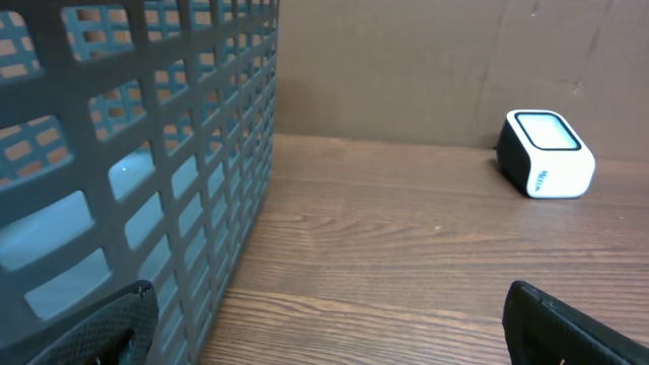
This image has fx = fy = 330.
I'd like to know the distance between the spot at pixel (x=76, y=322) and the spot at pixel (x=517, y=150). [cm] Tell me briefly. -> Best guess: 51.0 cm.
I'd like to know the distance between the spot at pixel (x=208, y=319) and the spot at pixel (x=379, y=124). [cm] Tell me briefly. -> Best guess: 45.7 cm.
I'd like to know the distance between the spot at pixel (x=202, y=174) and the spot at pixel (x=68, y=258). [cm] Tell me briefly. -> Best guess: 9.1 cm.
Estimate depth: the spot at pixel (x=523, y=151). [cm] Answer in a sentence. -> It's roughly 44.2 cm from the lens.
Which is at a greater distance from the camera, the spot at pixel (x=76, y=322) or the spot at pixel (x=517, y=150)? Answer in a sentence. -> The spot at pixel (x=517, y=150) is the farther one.
